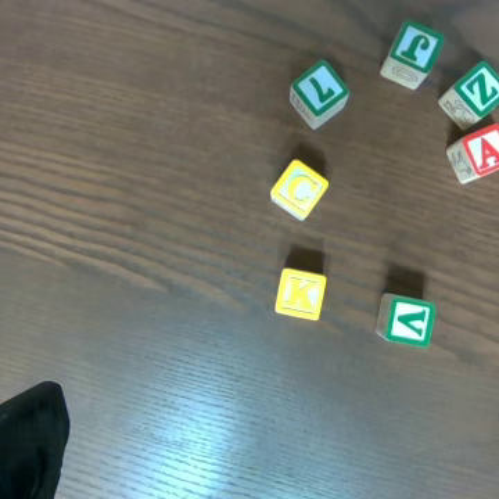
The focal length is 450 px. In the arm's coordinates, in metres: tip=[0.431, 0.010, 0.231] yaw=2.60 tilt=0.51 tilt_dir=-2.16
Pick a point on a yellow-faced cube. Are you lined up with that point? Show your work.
Yellow-faced cube: pixel (302, 284)
Going straight down, the gripper lands at: (271, 312)
Gap right in the picture ≈ 0.021 m
Gap up in the picture ≈ 0.022 m
Picture right, in the arm's axes = (cos(yaw), sin(yaw)) = (cos(2.60), sin(2.60)) = (-0.857, 0.516)
Picture up, in the arm's axes = (-sin(yaw), cos(yaw)) = (-0.516, -0.857)
Move = gap right × picture right + gap up × picture up = 0.021 × (-0.857, 0.516) + 0.022 × (-0.516, -0.857) = (-0.029, -0.008) m
Target = tip + move = (0.431, 0.010) + (-0.029, -0.008) = (0.402, 0.002) m
Distance to move = √((-0.029)² + (-0.008)²) = 0.030 m
Lined up (within 0.02 m)? 0.030 ≥ 0.02, so no
